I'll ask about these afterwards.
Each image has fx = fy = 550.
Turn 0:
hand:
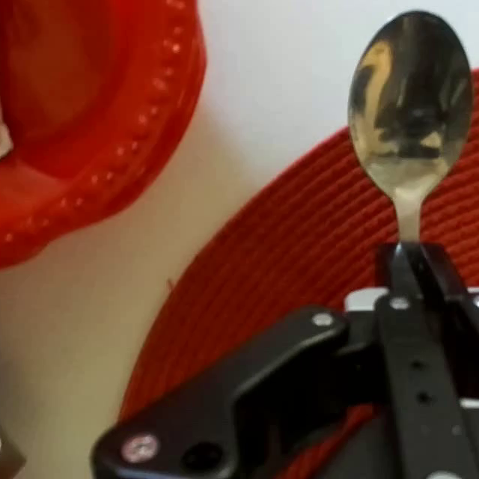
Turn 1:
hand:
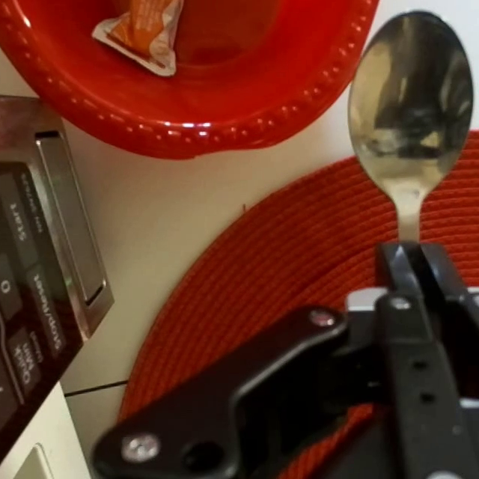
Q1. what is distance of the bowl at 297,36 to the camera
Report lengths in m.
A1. 0.235 meters

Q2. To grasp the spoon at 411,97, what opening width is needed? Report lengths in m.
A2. 0.038 meters

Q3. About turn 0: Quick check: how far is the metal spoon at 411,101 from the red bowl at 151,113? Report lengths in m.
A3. 0.071 meters

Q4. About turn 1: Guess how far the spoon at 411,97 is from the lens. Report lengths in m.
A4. 0.165 meters

